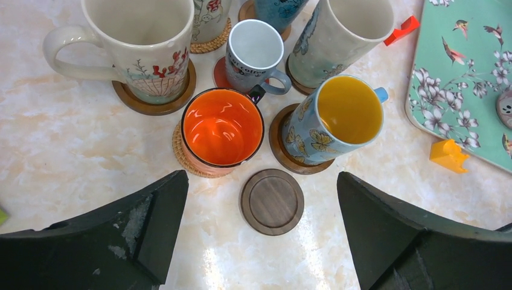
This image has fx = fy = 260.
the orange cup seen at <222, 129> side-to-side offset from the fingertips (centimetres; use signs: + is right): -5.2
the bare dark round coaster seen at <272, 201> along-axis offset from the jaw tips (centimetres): 9.0
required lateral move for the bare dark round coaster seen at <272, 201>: right
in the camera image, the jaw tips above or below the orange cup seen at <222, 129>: below
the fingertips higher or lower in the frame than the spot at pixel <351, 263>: higher
